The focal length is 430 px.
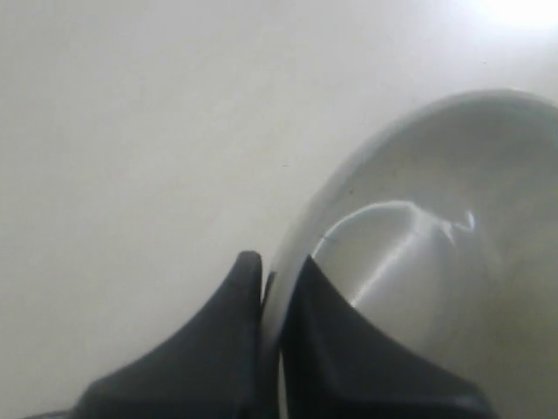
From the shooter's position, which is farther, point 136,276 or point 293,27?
point 293,27

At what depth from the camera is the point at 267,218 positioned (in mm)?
341

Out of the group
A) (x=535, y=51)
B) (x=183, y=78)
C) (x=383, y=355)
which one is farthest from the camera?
(x=535, y=51)

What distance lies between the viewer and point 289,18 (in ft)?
1.354

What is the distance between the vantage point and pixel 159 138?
0.345 meters

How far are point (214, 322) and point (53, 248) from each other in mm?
266

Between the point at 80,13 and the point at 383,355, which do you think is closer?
the point at 383,355

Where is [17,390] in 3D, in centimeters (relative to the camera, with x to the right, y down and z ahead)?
(-16.2, 12.5, 27.1)

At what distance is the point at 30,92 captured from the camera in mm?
336

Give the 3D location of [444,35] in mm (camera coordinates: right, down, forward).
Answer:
(172, -159, 446)

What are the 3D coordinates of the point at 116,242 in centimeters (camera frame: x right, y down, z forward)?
(-11.6, 3.8, 31.2)

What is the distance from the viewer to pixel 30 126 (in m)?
0.328

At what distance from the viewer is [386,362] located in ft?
0.219

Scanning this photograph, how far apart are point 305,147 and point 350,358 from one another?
308 millimetres

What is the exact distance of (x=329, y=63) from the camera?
40.5cm

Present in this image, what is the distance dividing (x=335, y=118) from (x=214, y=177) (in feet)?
0.404

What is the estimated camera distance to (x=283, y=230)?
1.119 feet

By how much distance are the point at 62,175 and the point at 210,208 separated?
4.37 inches

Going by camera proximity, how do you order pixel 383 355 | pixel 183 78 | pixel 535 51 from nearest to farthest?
pixel 383 355, pixel 183 78, pixel 535 51

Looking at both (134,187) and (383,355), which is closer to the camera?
(383,355)

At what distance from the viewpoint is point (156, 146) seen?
1.123 ft

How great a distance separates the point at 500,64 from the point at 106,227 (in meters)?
0.410

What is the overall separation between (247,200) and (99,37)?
18.7 cm
